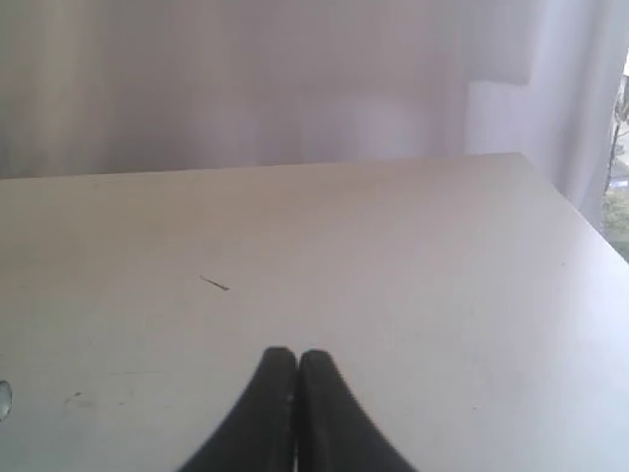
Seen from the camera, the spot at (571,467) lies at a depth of 349 millimetres.
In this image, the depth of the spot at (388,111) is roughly 787 millimetres.
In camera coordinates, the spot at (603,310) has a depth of 476 millimetres.
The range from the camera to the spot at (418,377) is 419 millimetres.
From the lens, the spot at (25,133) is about 791 millimetres away.
